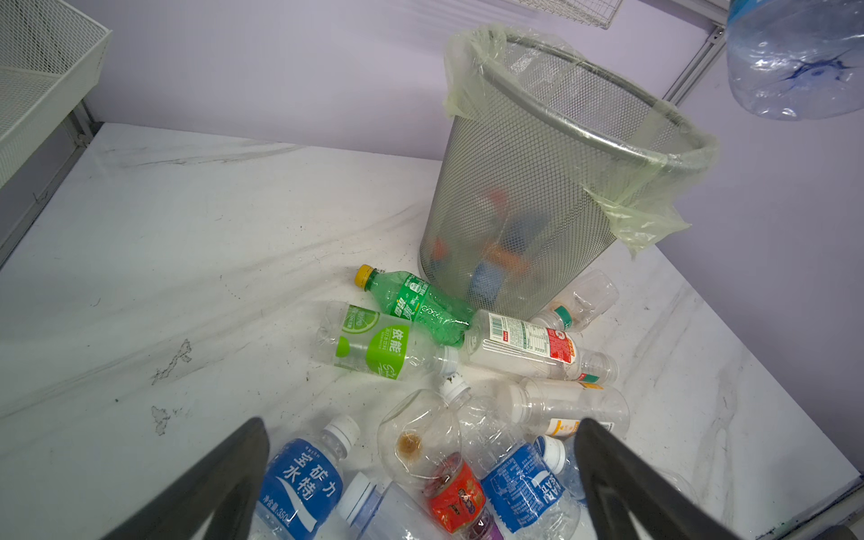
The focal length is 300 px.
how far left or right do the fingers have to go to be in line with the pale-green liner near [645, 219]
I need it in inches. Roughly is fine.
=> Lining my fingers up with the pale-green liner near [645, 219] takes a sideways move of 8 inches right.
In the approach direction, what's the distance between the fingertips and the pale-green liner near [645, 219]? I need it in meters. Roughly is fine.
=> Looking down the gripper's axis, the fingertips are behind the pale-green liner near [645, 219] by 0.20 meters.
